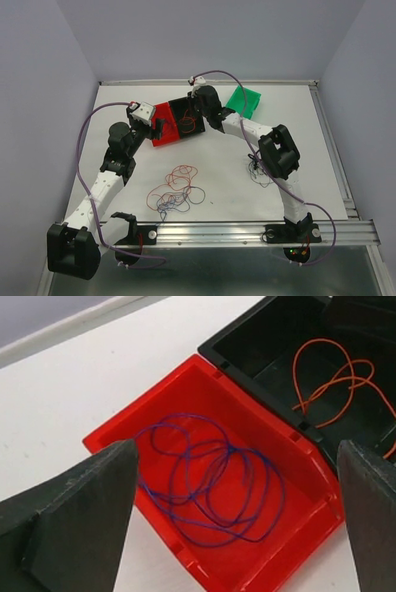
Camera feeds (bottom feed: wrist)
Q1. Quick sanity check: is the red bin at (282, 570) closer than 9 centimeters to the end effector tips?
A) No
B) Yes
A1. A

